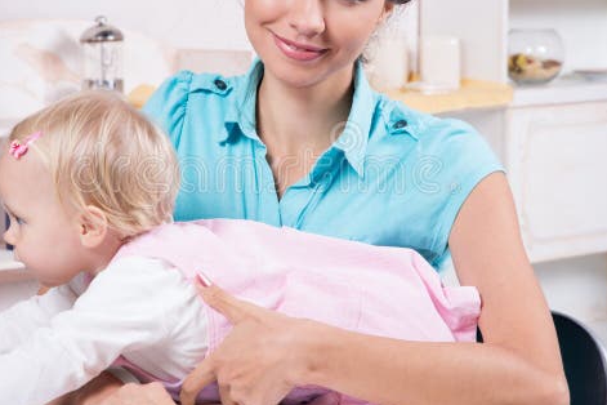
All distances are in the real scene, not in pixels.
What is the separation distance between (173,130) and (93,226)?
43cm

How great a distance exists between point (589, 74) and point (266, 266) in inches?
142

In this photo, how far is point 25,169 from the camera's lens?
1.55 meters

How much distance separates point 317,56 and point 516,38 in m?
2.95

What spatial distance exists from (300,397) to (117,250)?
0.28 metres

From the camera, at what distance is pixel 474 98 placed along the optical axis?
13.9ft

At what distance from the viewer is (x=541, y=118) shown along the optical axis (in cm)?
453

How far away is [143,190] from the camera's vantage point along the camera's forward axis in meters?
1.54

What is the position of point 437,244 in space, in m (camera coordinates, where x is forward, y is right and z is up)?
(1.77, 0.18, -0.06)

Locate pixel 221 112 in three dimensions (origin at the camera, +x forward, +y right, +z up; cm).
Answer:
(193, -12, 13)

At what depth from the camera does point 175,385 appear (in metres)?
1.53

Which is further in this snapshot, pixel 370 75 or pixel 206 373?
pixel 370 75

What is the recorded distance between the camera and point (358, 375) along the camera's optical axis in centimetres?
142

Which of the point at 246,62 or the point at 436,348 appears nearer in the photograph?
the point at 436,348

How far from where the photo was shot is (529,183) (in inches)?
178

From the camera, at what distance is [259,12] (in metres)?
1.73

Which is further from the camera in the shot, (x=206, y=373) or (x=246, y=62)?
(x=246, y=62)

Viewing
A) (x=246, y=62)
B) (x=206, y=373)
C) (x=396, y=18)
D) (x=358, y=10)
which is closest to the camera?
(x=206, y=373)

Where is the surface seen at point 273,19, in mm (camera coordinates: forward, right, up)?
(1721, -39, 240)

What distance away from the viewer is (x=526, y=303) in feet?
5.24

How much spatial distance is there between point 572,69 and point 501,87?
3.09 feet

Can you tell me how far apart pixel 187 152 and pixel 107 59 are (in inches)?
70.5

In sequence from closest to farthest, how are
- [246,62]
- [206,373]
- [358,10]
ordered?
[206,373]
[358,10]
[246,62]
